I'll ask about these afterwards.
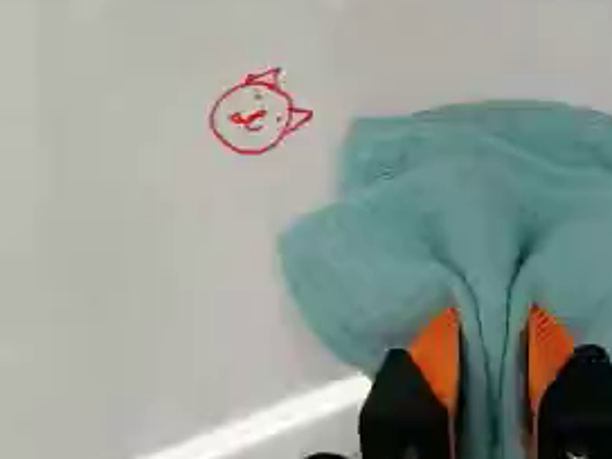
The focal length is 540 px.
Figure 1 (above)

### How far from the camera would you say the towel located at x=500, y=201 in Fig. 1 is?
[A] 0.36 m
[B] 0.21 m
[B] 0.21 m

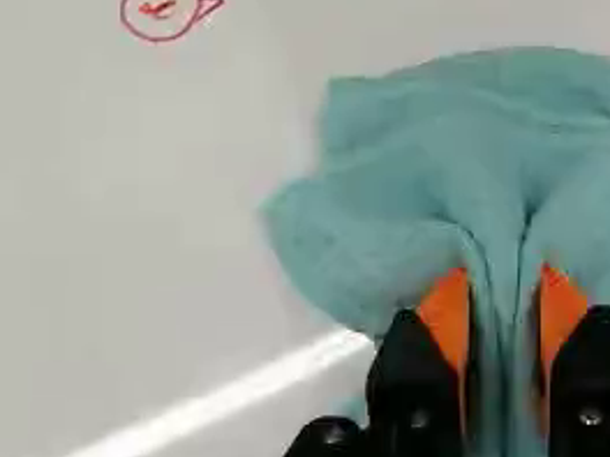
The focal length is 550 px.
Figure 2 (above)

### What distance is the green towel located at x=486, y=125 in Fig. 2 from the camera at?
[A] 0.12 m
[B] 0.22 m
[B] 0.22 m

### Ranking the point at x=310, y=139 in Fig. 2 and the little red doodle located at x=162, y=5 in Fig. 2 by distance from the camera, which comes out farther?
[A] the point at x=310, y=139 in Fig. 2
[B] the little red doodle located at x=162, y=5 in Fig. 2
[B] the little red doodle located at x=162, y=5 in Fig. 2

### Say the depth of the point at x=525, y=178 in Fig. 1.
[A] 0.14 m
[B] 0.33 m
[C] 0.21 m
[C] 0.21 m

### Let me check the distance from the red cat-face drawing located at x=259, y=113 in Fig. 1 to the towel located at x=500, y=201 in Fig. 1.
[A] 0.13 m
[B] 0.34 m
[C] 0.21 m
[A] 0.13 m

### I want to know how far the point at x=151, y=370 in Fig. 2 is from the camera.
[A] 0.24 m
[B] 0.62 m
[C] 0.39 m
[A] 0.24 m

